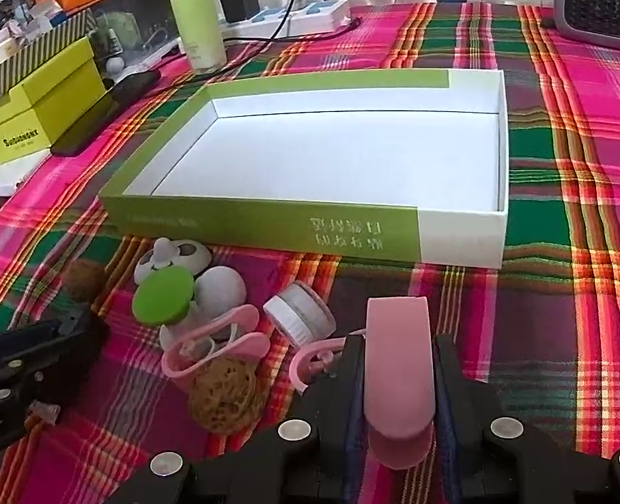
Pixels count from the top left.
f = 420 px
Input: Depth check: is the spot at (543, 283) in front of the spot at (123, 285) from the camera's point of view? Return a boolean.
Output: true
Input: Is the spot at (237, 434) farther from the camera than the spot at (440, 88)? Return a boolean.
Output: false
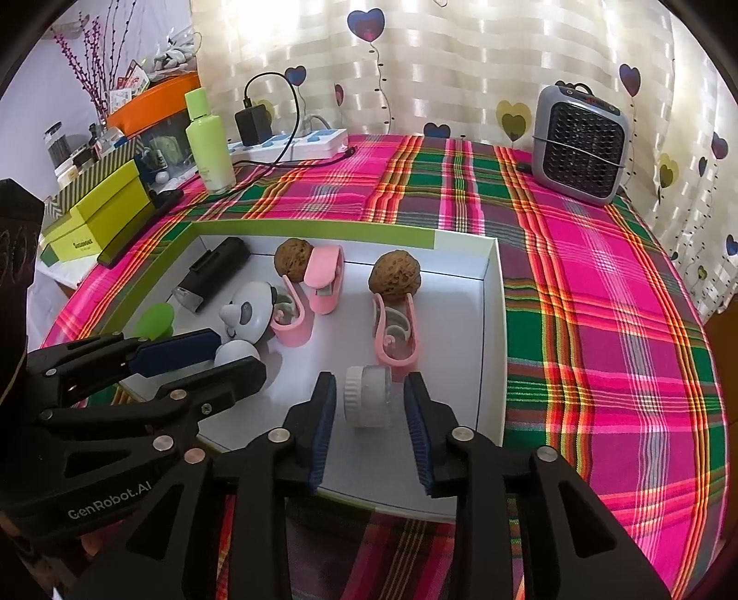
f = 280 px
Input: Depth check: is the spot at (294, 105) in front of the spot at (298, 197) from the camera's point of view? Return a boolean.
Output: false
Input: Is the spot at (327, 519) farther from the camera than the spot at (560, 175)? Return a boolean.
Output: false
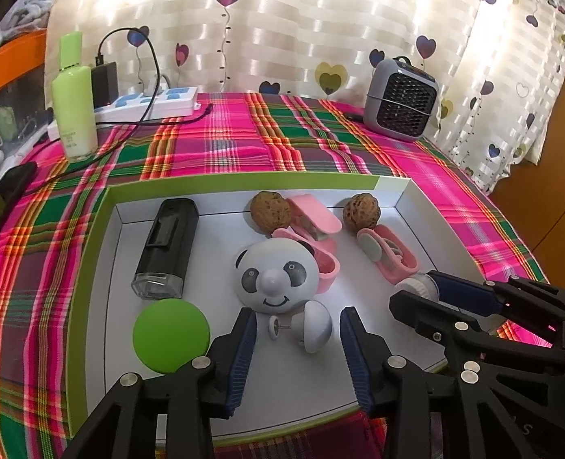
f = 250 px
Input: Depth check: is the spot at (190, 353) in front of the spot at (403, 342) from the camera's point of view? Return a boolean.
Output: true
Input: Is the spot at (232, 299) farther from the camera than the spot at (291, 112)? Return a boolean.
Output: false
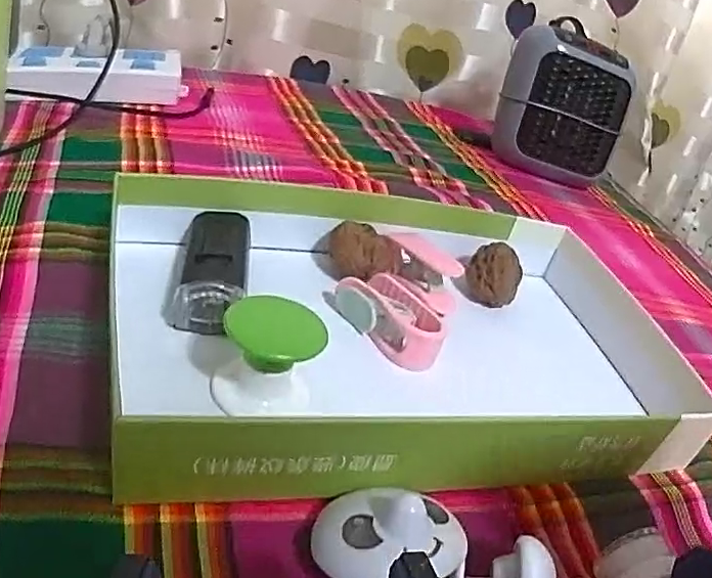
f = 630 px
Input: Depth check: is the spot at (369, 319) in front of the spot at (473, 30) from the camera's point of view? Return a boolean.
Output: true
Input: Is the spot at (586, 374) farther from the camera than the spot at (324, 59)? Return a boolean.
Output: false
